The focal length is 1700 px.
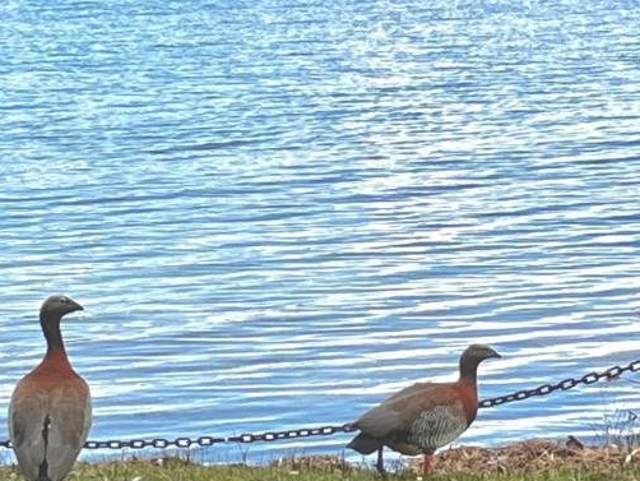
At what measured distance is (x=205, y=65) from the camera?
53053 mm

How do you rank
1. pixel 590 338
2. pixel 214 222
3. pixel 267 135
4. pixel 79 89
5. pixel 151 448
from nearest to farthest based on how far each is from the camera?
pixel 151 448, pixel 590 338, pixel 214 222, pixel 267 135, pixel 79 89

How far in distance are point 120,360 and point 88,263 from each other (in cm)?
573

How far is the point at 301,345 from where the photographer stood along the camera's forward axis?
1867cm

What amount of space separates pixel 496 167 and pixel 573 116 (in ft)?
26.8

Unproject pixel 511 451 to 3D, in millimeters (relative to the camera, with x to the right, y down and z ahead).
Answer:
(1540, 1688, 13650)

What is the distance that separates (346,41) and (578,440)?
153ft

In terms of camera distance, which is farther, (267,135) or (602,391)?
(267,135)

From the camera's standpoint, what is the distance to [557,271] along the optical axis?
2223 cm

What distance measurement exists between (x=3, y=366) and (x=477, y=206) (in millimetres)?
11230

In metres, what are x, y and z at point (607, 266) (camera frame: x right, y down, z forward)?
(3.78, 0.33, 22.36)

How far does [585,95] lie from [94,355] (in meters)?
26.6

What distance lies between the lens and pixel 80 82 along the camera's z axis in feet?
161

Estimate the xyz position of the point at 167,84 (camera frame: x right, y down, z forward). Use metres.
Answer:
(-4.35, -4.44, 48.28)

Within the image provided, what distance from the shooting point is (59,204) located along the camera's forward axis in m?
28.8

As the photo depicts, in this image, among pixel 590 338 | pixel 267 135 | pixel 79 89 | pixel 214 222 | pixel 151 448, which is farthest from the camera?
pixel 79 89

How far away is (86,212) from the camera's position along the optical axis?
28100 millimetres

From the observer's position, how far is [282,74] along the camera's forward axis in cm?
4955

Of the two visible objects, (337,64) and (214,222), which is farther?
(337,64)

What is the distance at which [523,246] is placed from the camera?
23923mm

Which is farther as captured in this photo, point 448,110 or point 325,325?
point 448,110

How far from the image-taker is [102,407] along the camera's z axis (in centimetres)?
1639

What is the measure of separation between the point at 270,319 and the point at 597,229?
6.97 metres
